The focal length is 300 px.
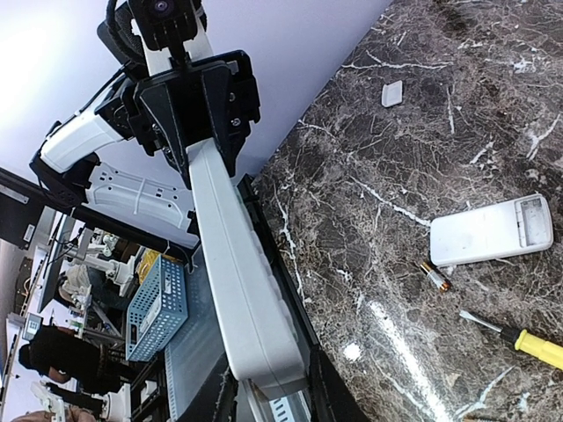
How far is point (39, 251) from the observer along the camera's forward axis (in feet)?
10.867

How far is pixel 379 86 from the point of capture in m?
0.480

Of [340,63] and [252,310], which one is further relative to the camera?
[340,63]

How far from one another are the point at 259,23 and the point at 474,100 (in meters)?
0.455

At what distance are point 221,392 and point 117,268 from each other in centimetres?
139.3

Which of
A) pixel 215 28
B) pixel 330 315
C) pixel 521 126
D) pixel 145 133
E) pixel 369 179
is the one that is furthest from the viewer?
pixel 215 28

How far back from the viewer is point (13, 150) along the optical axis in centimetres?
52.9

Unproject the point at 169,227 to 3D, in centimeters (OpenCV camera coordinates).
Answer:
(-28.0, 4.2, 77.9)

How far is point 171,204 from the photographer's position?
490mm

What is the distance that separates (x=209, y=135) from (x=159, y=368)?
0.776 meters

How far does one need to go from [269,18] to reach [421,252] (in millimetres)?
547

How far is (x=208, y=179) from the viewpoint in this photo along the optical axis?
0.142 metres

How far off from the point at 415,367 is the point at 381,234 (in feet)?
0.569

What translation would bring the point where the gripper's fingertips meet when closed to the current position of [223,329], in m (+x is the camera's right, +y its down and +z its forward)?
(-0.015, -0.018, -0.012)

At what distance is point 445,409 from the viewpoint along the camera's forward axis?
215 mm

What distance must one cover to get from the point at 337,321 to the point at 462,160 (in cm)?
25.7

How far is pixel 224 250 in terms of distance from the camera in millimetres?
105

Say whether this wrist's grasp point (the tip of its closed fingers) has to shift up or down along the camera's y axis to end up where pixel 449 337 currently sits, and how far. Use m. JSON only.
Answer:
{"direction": "down", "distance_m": 0.074}

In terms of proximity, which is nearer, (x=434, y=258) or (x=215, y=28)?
(x=434, y=258)

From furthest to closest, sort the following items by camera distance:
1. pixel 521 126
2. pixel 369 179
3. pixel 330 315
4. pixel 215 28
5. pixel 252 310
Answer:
pixel 215 28 → pixel 369 179 → pixel 330 315 → pixel 521 126 → pixel 252 310

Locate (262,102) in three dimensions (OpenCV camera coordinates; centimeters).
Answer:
(-2.4, -24.7, 65.3)

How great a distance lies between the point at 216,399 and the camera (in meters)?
0.064

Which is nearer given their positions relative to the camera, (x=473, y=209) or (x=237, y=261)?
(x=237, y=261)

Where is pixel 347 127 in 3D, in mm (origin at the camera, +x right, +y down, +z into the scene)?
(133, -149, 512)

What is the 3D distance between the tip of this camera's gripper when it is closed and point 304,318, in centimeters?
34.4

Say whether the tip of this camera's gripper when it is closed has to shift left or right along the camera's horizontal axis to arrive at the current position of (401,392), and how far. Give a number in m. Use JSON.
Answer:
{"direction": "right", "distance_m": 0.136}

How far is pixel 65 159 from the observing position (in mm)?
369
